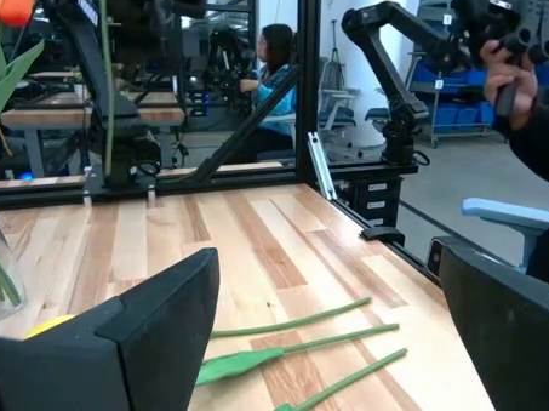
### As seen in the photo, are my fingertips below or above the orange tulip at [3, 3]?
Below.

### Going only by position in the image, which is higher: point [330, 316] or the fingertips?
The fingertips.

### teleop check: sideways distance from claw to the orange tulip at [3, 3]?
Left 25 cm.

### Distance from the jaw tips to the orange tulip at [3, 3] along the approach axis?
25 cm.

